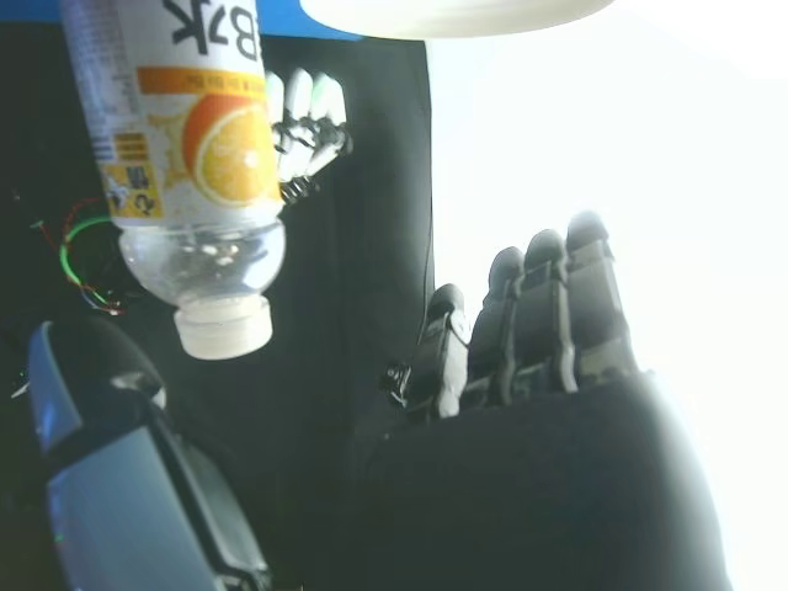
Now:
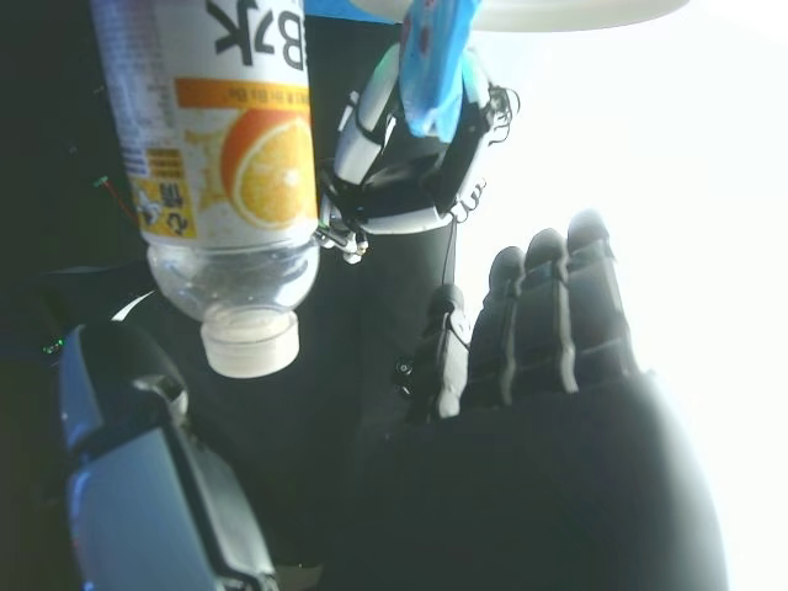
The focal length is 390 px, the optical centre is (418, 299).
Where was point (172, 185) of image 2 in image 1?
[138, 167]
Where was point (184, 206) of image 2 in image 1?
[149, 186]
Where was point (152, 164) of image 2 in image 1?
[118, 149]
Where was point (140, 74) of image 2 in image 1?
[105, 66]
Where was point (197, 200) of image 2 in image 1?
[162, 179]
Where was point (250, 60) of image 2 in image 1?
[205, 50]
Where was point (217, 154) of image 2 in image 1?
[179, 136]
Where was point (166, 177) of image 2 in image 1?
[132, 161]
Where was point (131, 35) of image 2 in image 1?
[95, 30]
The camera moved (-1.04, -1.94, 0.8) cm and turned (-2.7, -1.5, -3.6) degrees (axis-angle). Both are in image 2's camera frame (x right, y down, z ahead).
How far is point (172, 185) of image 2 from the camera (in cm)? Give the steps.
Same point in image 1: (138, 167)
Lens distortion: too large to triangulate
Depth by eye ≈ 11.1 cm
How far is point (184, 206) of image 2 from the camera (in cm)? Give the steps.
Same point in image 1: (149, 186)
Lens distortion: too large to triangulate
Depth by eye ≈ 11.3 cm
